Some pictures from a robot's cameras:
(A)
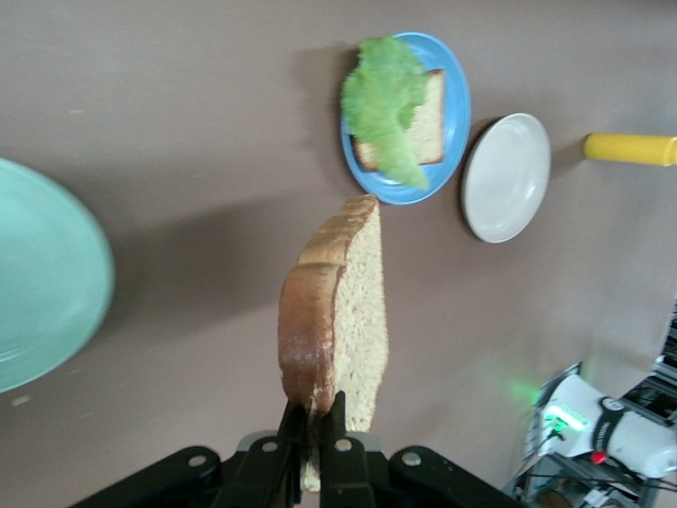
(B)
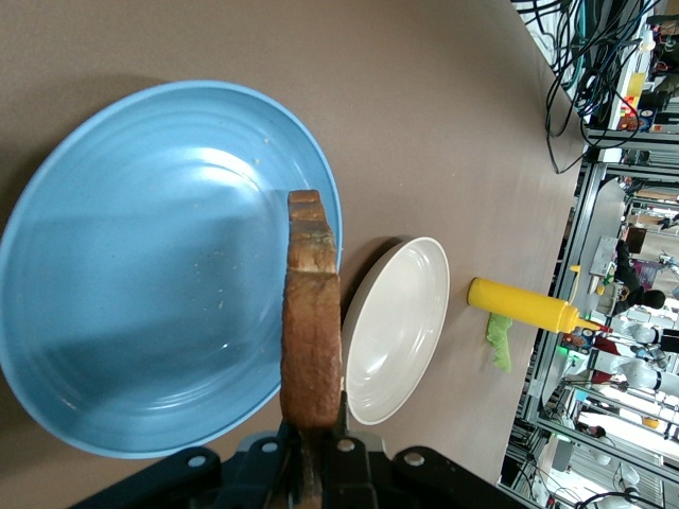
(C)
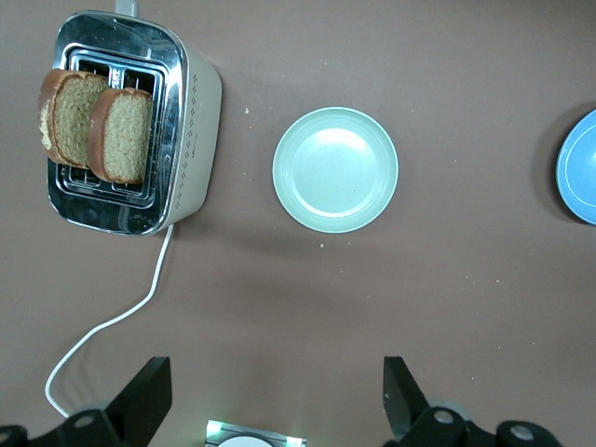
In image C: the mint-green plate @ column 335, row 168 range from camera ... 58.8 centimetres.
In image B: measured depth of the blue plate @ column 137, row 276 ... 20.7 centimetres.
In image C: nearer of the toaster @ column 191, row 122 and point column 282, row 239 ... The toaster @ column 191, row 122.
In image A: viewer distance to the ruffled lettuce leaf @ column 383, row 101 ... 44.5 centimetres.
